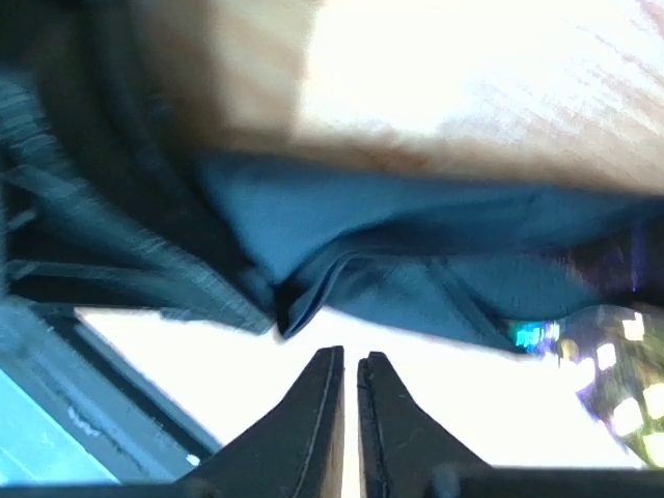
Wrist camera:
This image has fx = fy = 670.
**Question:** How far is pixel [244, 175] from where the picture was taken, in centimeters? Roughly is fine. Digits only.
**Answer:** 18

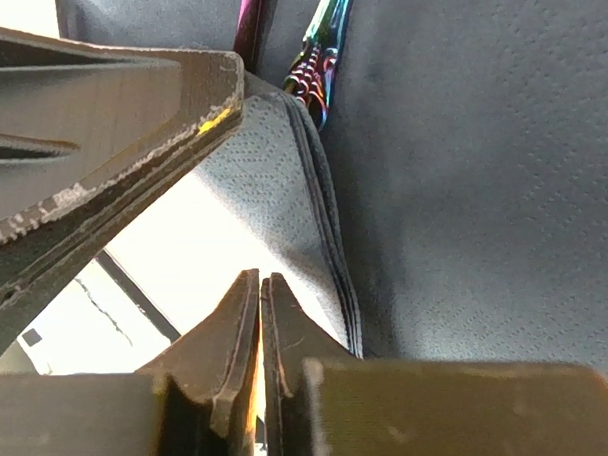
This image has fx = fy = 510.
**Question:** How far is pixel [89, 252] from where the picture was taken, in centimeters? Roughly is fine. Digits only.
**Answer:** 9

